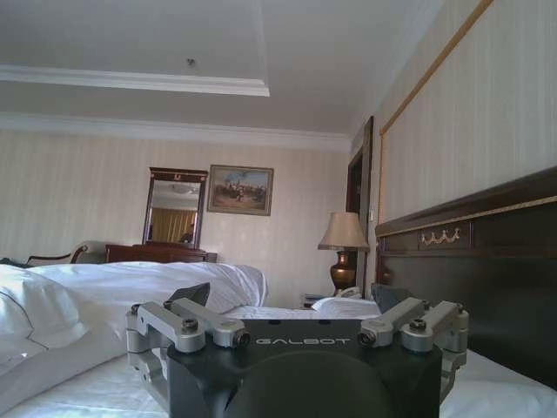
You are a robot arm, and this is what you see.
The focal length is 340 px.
The bed at pixel (88, 288) lies at a distance from the point at (218, 192) of about 3.12 m.
A straight line from the point at (302, 48) to the point at (434, 203) would be 1.65 m long.
In camera coordinates, the bed at pixel (88, 288) has a depth of 1.18 m.
The point at (24, 62) is at a depth of 3.33 m.
The point at (160, 224) lies at roughly 4.21 m from the camera.
The point at (434, 203) appears at a camera distance of 1.64 m.
The distance of the point at (24, 62) from the point at (396, 153) is about 3.61 m.
The distance of the point at (218, 198) from the point at (160, 224) is about 0.79 m.
